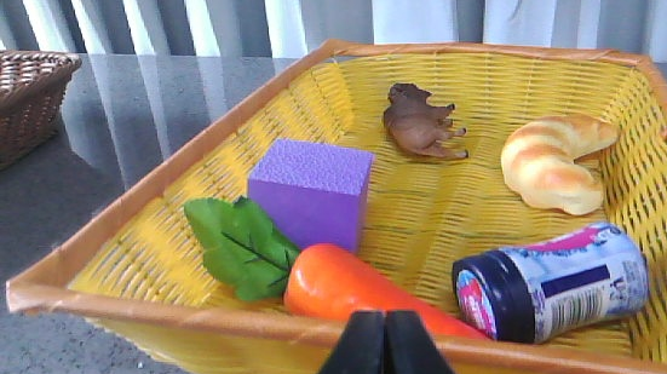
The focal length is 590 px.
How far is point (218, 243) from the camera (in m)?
0.296
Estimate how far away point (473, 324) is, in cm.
28.6
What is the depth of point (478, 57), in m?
0.519
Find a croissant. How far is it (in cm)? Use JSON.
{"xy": [539, 153], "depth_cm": 39.5}
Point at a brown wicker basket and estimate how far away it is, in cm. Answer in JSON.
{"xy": [28, 102], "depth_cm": 50.5}
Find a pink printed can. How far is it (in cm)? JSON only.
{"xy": [525, 294], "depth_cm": 26.4}
